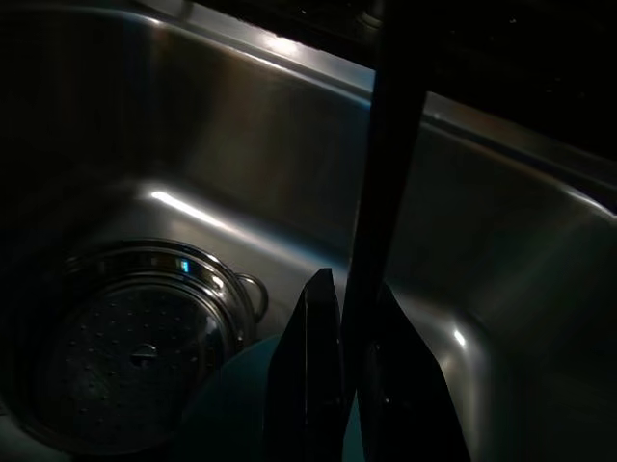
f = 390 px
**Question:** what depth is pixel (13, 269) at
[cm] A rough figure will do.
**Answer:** 34

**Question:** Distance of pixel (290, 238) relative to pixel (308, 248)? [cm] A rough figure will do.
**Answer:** 2

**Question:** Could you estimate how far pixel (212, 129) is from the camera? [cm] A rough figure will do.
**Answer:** 35

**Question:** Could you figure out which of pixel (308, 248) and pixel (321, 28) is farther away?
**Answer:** pixel (308, 248)

